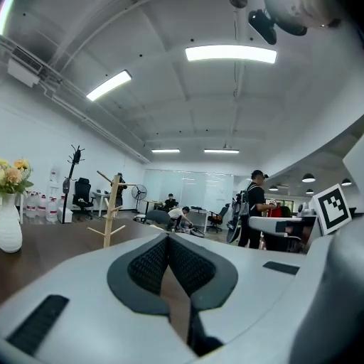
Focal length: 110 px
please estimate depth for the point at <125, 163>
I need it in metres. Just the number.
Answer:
4.200
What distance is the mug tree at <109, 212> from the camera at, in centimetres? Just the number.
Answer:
29.5
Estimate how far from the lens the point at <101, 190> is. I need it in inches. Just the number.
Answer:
122.2
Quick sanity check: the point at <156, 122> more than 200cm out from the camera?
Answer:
Yep.
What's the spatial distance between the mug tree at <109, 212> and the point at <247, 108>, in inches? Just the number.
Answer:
152.5
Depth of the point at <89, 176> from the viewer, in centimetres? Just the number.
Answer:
263.4
